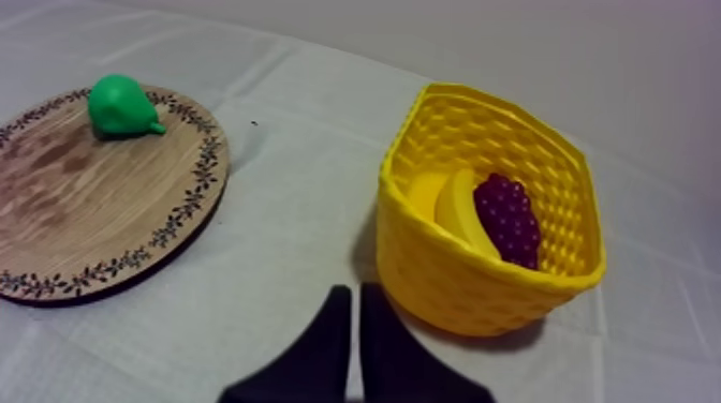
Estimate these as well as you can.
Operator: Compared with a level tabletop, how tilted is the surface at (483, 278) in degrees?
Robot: 83 degrees.
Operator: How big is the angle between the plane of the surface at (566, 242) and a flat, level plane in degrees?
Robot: 77 degrees.
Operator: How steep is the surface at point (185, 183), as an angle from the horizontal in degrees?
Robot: 10 degrees.
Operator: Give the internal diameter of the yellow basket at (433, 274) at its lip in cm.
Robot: 21.9cm.
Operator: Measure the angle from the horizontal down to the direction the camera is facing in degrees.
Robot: 43 degrees.
